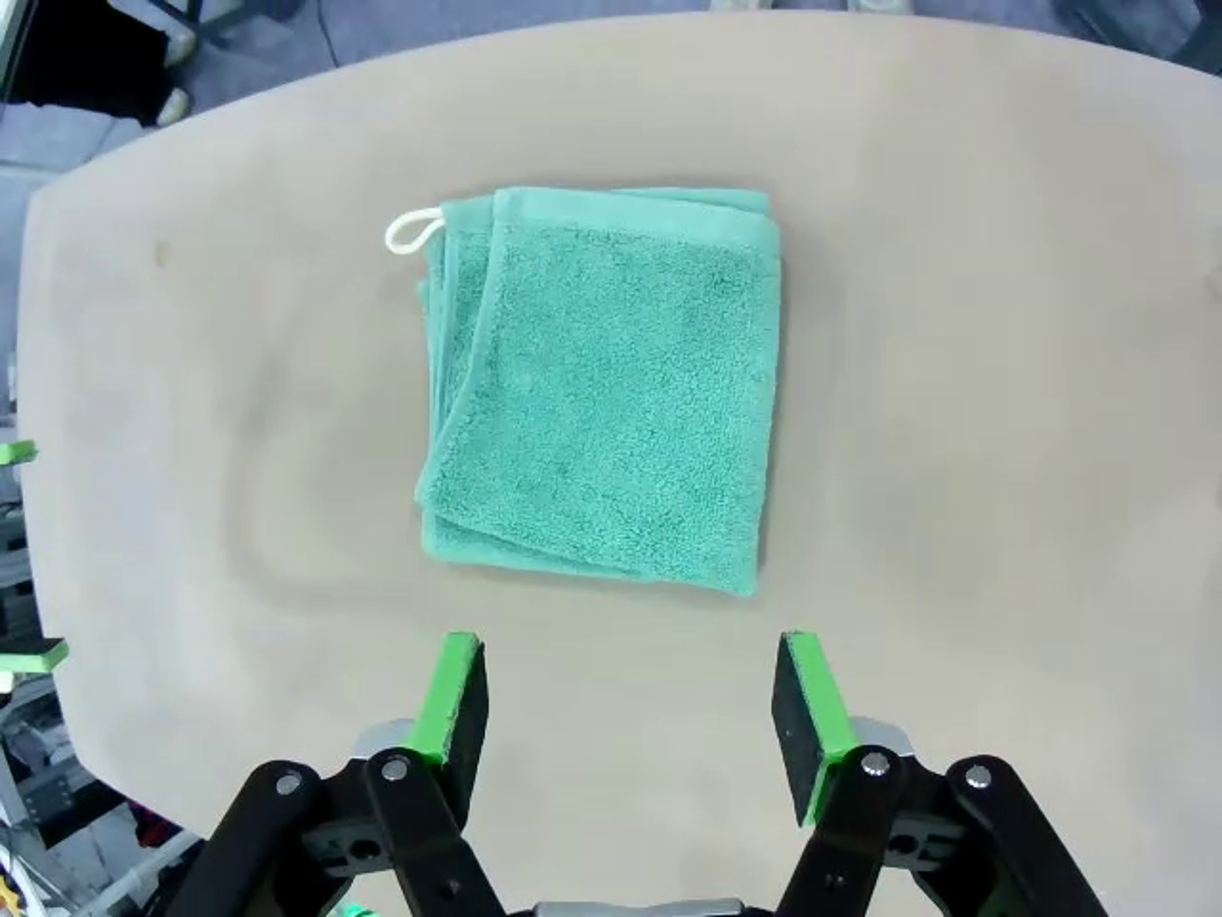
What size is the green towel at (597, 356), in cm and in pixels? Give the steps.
Physical size ≈ 18.8 cm
Endpoints: (589, 574), (604, 194)
Apparent size = sqrt((604 - 589)^2 + (574 - 194)^2) = 380 px
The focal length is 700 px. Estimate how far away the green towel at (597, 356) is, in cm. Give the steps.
Distance = focal length * physical size / apparent size = 700 * 18.8 / 380 = 34.6 cm
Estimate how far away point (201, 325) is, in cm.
41.2
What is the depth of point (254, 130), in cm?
38.0
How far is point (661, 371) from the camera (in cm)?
32.7
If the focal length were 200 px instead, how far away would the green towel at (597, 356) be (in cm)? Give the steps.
Distance = focal length * physical size / apparent size = 200 * 18.8 / 380 = 9.9 cm
